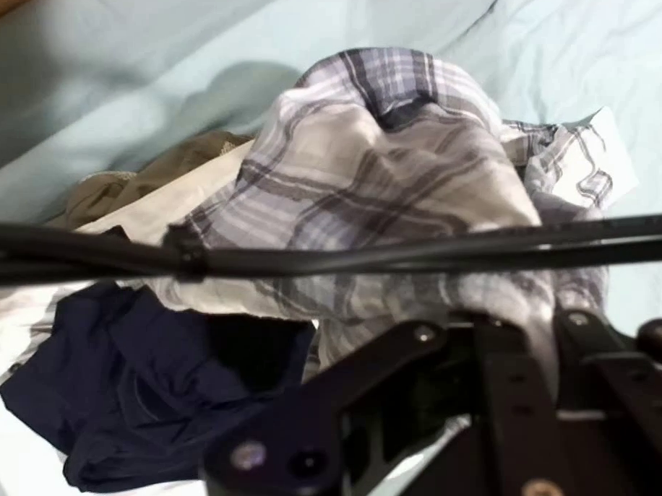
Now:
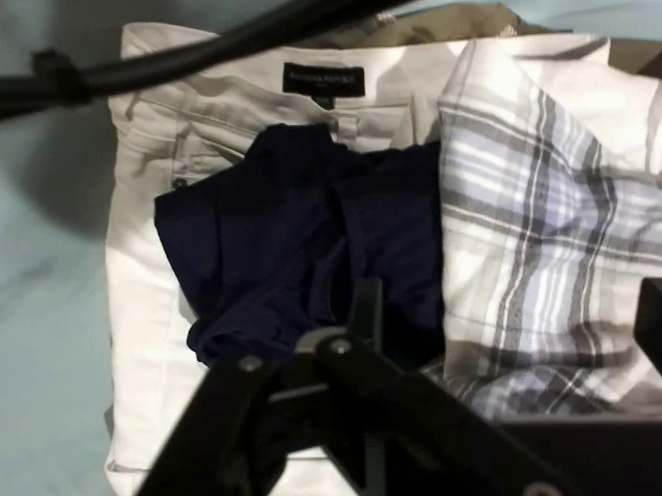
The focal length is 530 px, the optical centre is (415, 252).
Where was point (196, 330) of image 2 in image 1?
[67, 470]
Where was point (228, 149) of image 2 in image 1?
[41, 326]
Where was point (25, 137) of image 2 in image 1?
out of view
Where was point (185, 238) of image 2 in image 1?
[31, 407]
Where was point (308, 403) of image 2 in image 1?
on the gripper
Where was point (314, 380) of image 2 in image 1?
on the gripper
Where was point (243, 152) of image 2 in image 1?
[51, 324]
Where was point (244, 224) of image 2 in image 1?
[64, 380]
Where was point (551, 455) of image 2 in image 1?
on the gripper
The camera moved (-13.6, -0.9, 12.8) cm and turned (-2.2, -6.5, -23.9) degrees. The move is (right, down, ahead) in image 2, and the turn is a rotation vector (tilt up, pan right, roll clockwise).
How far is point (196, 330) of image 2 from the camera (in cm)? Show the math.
Same point in image 1: (67, 470)
Lens distortion: small
Corrected for the turn = (67, 470) rotated by (2.2, 6.5, 23.9) degrees = (100, 298)
Shift in x = 100 - 196 = -96 px
Pixels from centre = 100 - 415 = -315 px
Depth = (focal length * move right - pixels from centre * move ahead) / shift = (530 * (-13.6) - (-315) * 12.8) / (-96) = (-7208 - (-4032)) / (-96) = -3176 / (-96) = 33.1 cm
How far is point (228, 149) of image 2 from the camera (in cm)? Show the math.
Same point in image 1: (41, 326)
Lens distortion: small
Corrected for the turn = (41, 326) rotated by (2.2, 6.5, 23.9) degrees = (129, 167)
Shift in x = 129 - 228 = -99 px
Pixels from centre = 129 - 415 = -286 px
Depth = (focal length * move right - pixels from centre * move ahead) / shift = (530 * (-13.6) - (-286) * 12.8) / (-99) = (-7208 - (-3660.8)) / (-99) = -3547.2 / (-99) = 35.8 cm
